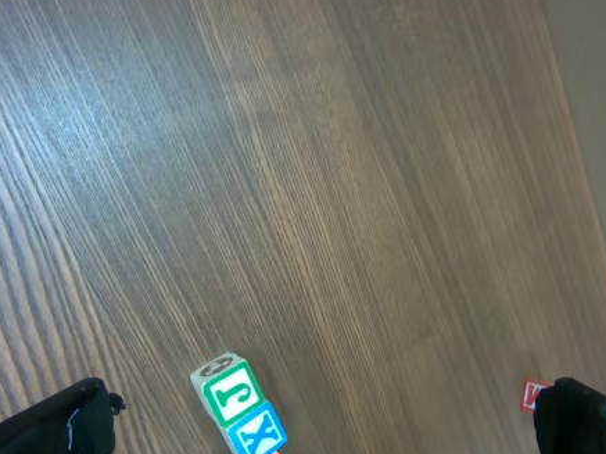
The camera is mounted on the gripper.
How far away is the green-faced cube located at x=225, y=382 from the hand's fingertips?
approximately 17.9 centimeters
